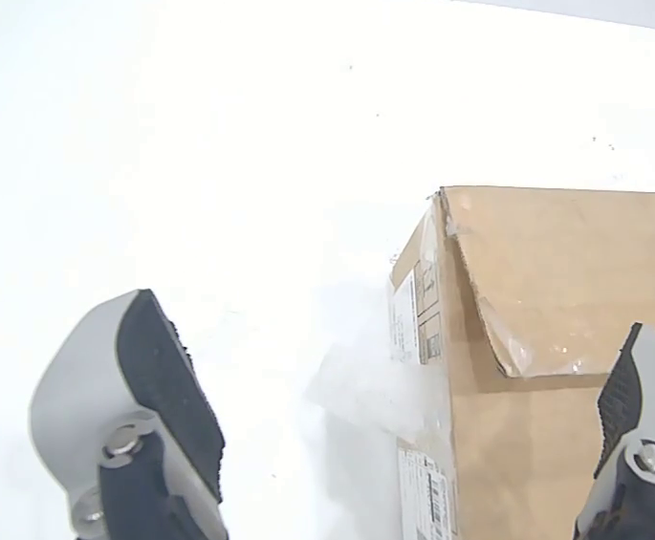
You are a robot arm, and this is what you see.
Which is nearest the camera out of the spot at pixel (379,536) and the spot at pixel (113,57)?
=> spot at pixel (379,536)
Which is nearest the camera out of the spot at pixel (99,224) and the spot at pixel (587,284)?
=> spot at pixel (587,284)
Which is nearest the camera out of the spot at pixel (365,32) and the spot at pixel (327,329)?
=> spot at pixel (327,329)
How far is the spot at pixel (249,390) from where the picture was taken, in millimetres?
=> 364
